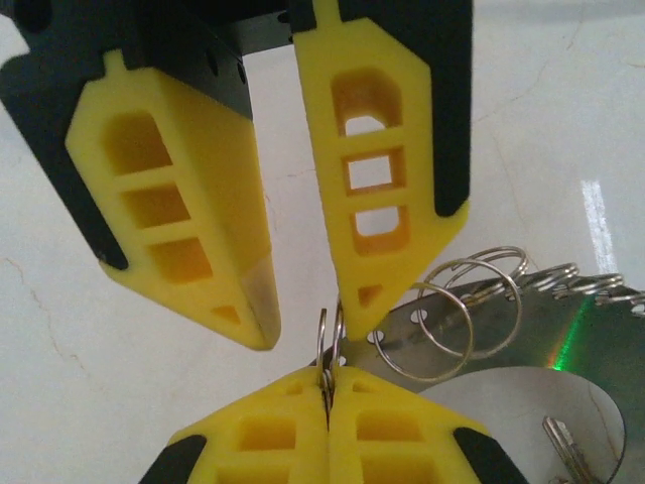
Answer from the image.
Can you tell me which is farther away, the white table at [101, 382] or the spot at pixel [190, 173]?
the white table at [101, 382]
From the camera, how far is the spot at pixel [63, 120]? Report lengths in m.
0.064 m
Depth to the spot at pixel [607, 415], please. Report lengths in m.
0.159 m
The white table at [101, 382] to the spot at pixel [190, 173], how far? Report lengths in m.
0.217 m
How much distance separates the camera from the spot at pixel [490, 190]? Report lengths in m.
0.206 m
